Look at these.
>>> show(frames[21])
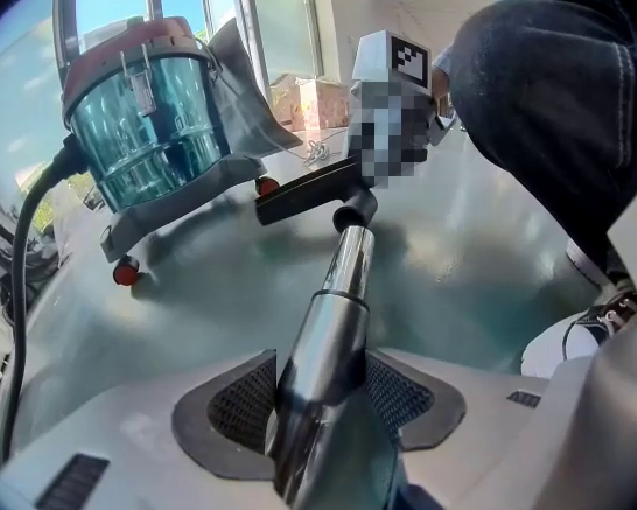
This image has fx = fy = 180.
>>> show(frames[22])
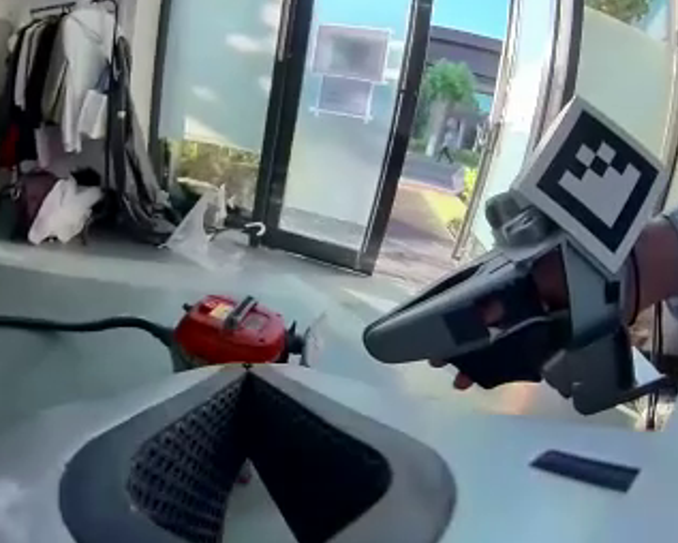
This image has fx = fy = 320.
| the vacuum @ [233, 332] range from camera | 76.0 cm |
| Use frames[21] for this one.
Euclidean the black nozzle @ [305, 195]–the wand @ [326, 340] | 18.6 cm |
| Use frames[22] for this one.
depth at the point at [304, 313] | 168.3 cm |
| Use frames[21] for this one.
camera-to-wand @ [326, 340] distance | 8.8 cm |
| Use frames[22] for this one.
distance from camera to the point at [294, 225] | 221.0 cm |
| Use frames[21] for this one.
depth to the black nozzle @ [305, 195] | 22.5 cm |
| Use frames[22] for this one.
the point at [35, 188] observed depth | 130.0 cm |
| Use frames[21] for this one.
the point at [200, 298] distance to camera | 19.1 cm |
